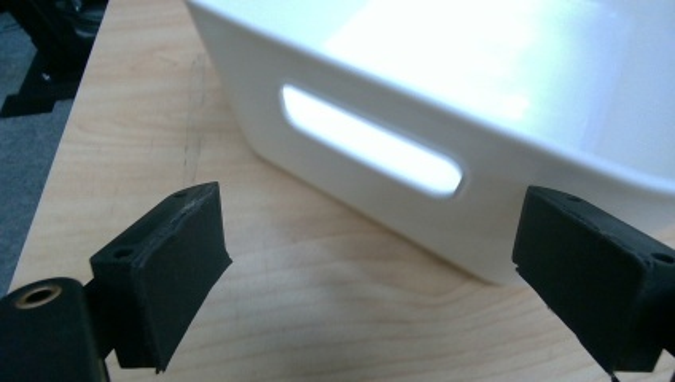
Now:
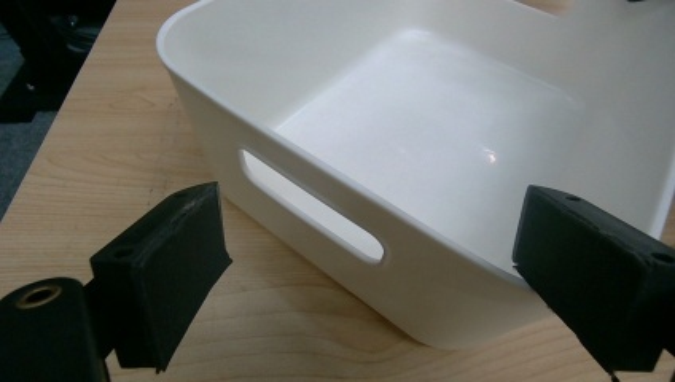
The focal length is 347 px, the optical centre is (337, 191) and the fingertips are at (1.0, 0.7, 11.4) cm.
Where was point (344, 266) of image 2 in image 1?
[401, 207]
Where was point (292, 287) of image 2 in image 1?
[341, 235]
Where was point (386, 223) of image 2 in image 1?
[470, 141]
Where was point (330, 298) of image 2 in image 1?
[381, 244]
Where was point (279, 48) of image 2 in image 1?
out of view
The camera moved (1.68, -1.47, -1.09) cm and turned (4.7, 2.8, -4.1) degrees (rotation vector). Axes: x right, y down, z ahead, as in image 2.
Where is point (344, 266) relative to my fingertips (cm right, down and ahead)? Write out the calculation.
Same point in image 1: (401, 207)
Lens distortion: small
With the camera's turn undone = (401, 207) rotated by (-4.7, -2.8, 4.1) degrees = (382, 239)
Shift in x = 382 - 344 = 38 px
Pixels from centre = 382 - 337 = 45 px
Depth = (focal length · move right - pixels from centre · move ahead) / shift = (347 · 1.68 - 45 · (-1.09)) / 38 = (582.96 - (-49.05)) / 38 = 632.01 / 38 = 16.6 cm
Right of the camera = (x - centre x) · depth / focal length = (344 - 337) · 16.6 / 347 = 0.3 cm
Down from the camera = (y - centre y) · depth / focal length = (266 - 191) · 16.6 / 347 = 3.6 cm
Offset = (right, down, depth) - fingertips = (0.3, 3.6, 16.6) - (1.0, 0.7, 11.4) = (-0.7, 2.9, 5.2) cm
Is that point where the fingertips would close? no
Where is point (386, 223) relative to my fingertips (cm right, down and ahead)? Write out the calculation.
Same point in image 1: (470, 141)
Lens distortion: small
With the camera's turn undone = (470, 141) rotated by (-4.7, -2.8, 4.1) degrees = (452, 179)
Shift in x = 452 - 386 = 66 px
Pixels from centre = 452 - 337 = 115 px
Depth = (focal length · move right - pixels from centre · move ahead) / shift = (347 · 1.68 - 115 · (-1.09)) / 66 = (582.96 - (-125.35)) / 66 = 708.31 / 66 = 10.7 cm
Right of the camera = (x - centre x) · depth / focal length = (386 - 337) · 10.7 / 347 = 1.5 cm
Down from the camera = (y - centre y) · depth / focal length = (223 - 191) · 10.7 / 347 = 1.0 cm
Offset = (right, down, depth) - fingertips = (1.5, 1.0, 10.7) - (1.0, 0.7, 11.4) = (0.5, 0.3, -0.7) cm
Is that point where the fingertips would close? yes
